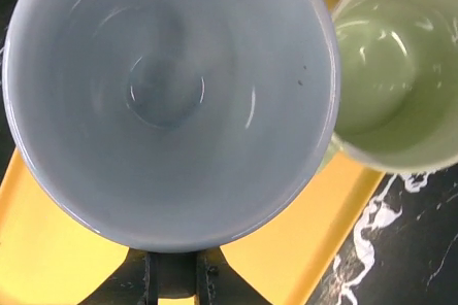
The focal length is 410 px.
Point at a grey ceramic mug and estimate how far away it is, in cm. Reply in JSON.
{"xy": [171, 72], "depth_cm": 14.3}
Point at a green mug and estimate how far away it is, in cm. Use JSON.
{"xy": [423, 28], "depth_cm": 20.7}
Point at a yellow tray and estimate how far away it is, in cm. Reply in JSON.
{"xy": [31, 244], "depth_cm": 29.1}
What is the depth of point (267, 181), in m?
0.11
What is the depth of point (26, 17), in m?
0.10
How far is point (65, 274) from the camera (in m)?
0.29
